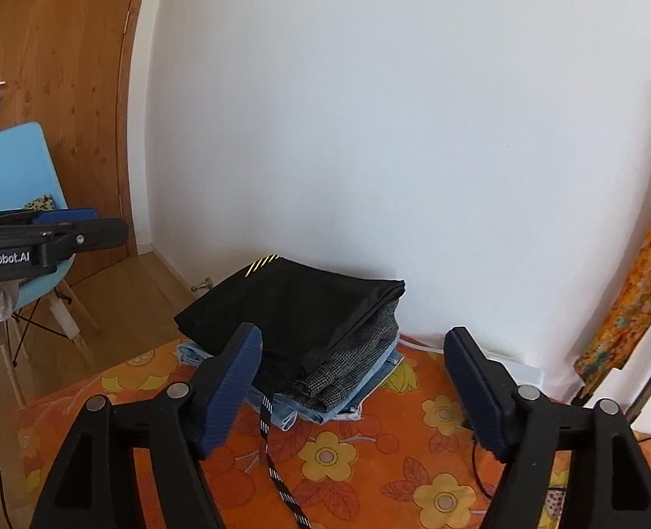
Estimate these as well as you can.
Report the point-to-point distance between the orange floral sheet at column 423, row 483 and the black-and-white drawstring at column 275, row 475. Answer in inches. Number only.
6.4

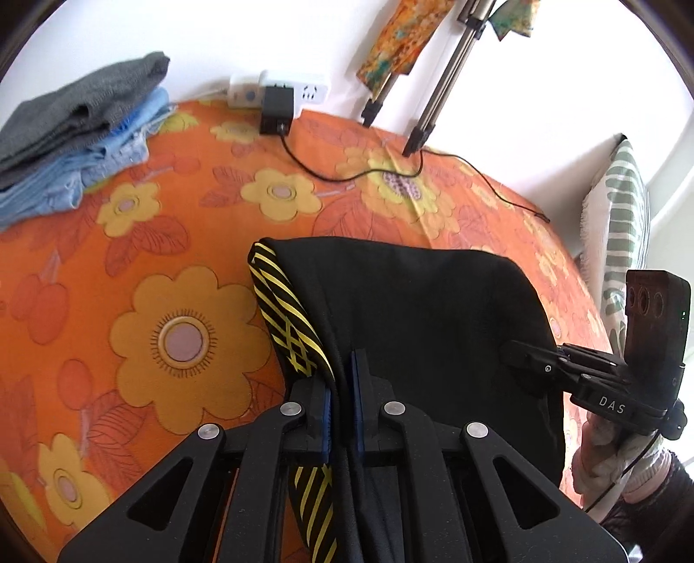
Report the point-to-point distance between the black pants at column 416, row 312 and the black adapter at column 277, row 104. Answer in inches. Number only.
10.6

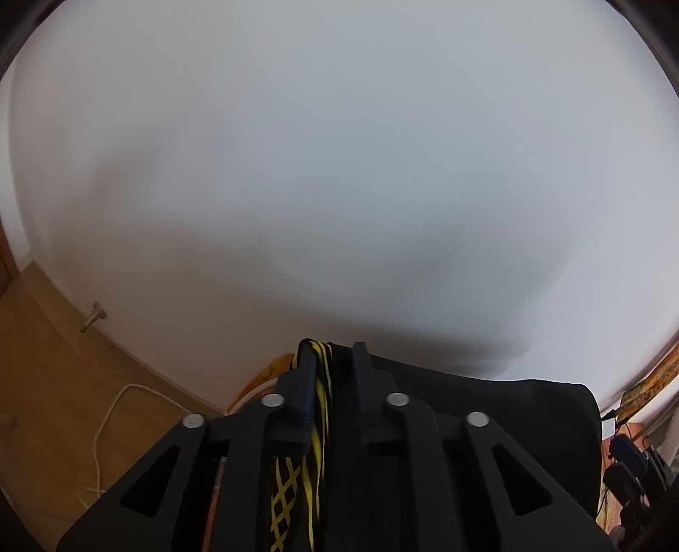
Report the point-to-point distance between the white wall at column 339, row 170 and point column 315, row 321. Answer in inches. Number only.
5.9

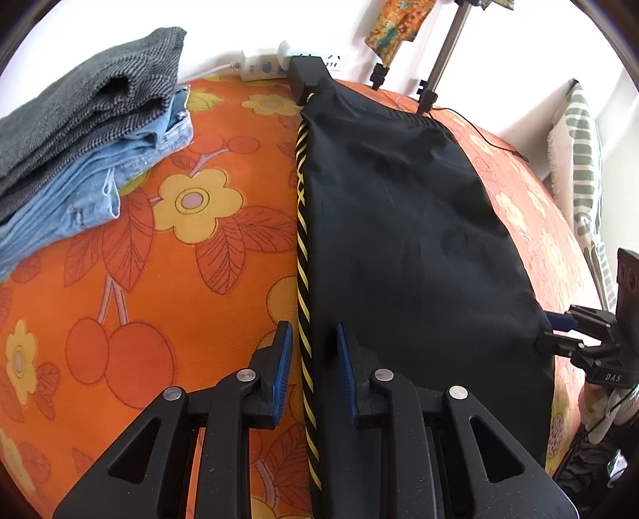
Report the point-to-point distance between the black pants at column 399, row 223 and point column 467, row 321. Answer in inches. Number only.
3.5

